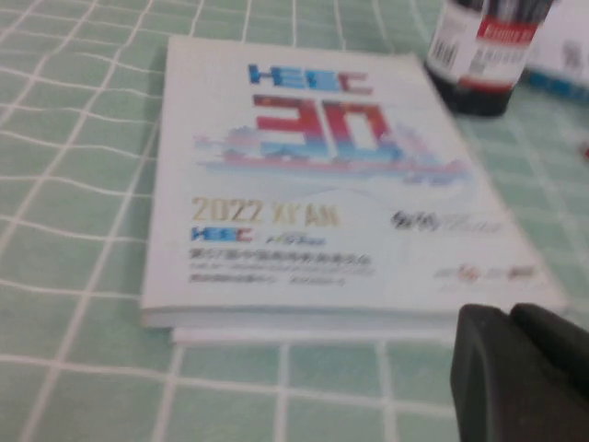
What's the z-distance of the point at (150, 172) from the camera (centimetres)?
Approx. 34.4 cm.
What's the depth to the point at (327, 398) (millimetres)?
Approx. 244 mm.
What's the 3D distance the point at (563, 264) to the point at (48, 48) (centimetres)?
Approx. 40.9 cm.
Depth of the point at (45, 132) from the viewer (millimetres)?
Approx. 358 mm.
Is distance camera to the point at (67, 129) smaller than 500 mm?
Yep.
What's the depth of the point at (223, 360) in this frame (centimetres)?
Approx. 24.9 cm.
